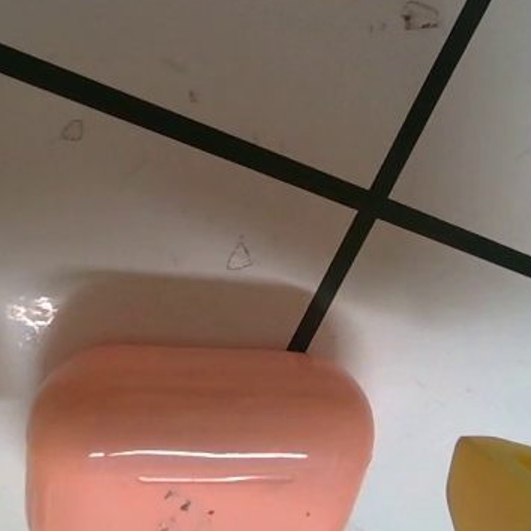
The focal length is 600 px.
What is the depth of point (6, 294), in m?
0.10
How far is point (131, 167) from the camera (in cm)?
9.4
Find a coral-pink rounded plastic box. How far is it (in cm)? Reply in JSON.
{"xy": [200, 462], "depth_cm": 9.3}
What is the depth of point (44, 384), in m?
0.10
